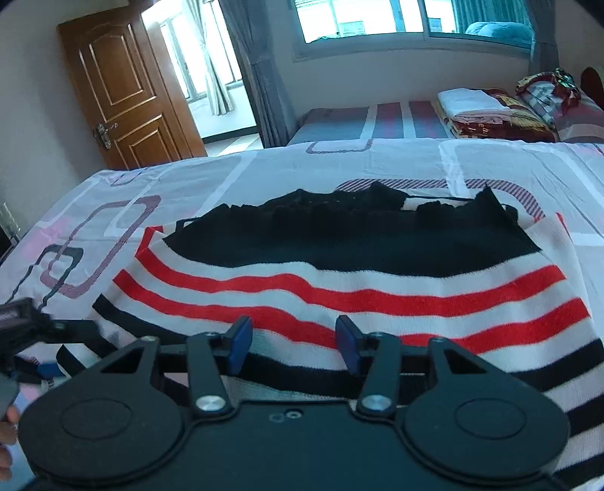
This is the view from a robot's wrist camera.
What's the range from the camera to the patterned bed at (159, 189)? Give it in centimeters. Spell it out.
=> fifty-one centimetres
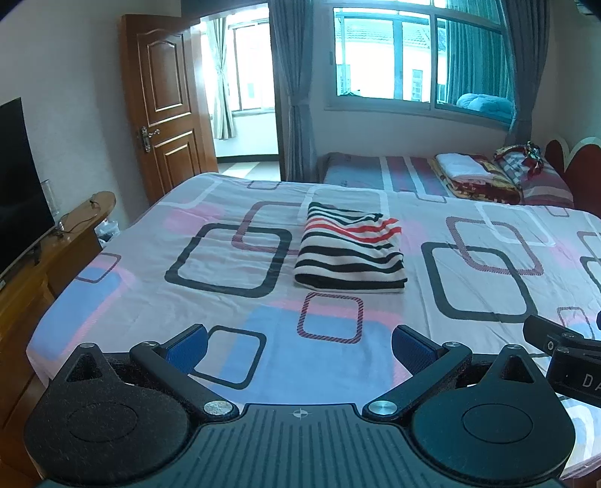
What's the range from the camera to the patterned bed sheet at (225, 300)? Give it in centimeters. Spell it out.
=> fifty-four centimetres
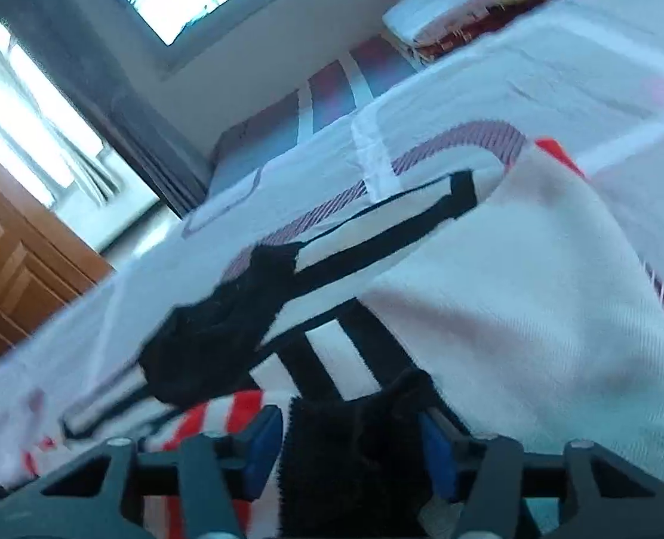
What's the range from the camera to the spot at (76, 283)? Give it in centimeters. Spell it out.
=> two hundred twelve centimetres
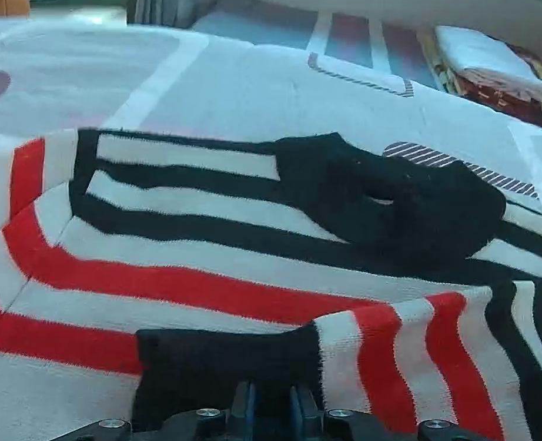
What's the range from the camera to the black collar at (395, 199)? Give it in centimeters. Spell it out.
=> twenty-seven centimetres
